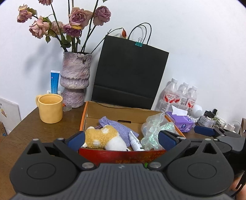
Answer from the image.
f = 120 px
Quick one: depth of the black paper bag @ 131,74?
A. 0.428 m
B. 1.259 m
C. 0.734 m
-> A
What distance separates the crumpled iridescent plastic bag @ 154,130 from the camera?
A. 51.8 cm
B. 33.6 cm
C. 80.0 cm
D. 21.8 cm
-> B
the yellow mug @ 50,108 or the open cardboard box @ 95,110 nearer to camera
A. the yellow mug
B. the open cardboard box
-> A
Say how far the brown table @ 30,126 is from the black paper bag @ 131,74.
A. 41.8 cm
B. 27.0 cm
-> A
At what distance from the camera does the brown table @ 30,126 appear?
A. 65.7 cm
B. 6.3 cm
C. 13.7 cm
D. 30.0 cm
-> D
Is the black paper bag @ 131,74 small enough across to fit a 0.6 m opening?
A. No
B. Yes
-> B
